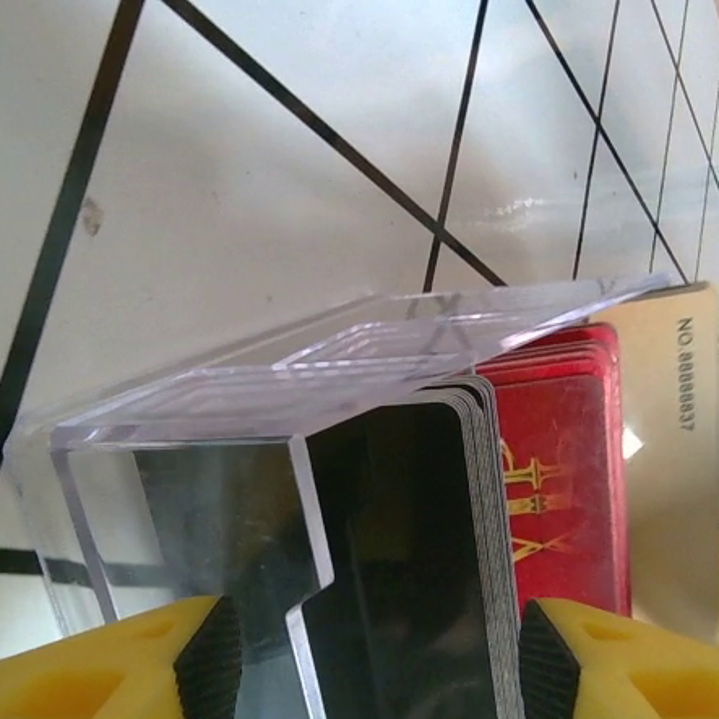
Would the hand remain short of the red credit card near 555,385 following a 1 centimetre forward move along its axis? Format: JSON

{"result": true}

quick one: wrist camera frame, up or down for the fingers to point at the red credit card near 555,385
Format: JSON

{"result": "up"}

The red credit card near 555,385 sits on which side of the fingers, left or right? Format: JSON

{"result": "right"}

